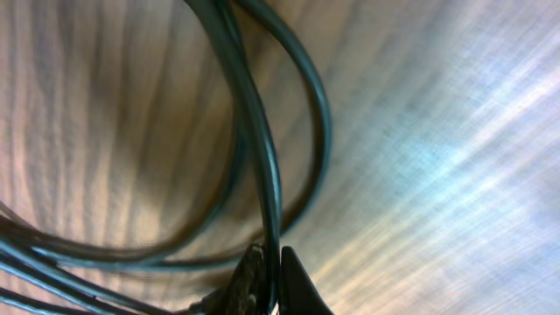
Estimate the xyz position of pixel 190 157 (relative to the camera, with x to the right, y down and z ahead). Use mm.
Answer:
(-30, 1, 97)

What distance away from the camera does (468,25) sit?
0.073m

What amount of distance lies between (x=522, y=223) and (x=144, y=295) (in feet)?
0.570

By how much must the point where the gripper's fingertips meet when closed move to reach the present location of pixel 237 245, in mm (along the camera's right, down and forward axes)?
(-17, 3, 26)

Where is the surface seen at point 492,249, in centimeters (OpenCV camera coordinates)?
(9.2, 4.0, 12.0)

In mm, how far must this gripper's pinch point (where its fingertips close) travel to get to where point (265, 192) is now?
23

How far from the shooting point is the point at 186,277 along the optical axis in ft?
0.442

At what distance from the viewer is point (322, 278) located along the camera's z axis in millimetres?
133

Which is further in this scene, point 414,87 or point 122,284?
point 122,284

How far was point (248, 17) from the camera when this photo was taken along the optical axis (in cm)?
7.4

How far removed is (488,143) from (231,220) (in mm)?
95

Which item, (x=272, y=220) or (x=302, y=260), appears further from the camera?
(x=302, y=260)

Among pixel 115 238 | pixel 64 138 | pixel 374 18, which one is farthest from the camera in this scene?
pixel 115 238

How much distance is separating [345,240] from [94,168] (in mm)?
101

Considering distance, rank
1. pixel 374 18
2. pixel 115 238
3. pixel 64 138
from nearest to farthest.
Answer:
pixel 374 18
pixel 64 138
pixel 115 238

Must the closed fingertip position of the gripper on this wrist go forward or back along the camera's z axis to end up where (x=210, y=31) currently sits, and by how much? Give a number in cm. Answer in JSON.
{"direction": "back", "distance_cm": 2.0}

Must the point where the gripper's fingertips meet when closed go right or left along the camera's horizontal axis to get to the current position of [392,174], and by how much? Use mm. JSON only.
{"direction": "right", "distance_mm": 41}

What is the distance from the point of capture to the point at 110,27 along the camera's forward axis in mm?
76

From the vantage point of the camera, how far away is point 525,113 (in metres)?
0.086

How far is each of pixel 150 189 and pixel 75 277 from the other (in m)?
0.075

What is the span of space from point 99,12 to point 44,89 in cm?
3.2

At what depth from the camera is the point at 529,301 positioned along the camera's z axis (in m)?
0.139

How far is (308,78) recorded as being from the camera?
0.081 metres

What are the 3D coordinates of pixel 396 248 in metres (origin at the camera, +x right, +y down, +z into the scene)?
(0.051, 0.040, 0.121)

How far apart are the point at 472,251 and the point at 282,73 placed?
112 millimetres

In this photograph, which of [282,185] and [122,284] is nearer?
[282,185]

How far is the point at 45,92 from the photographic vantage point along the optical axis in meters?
0.086
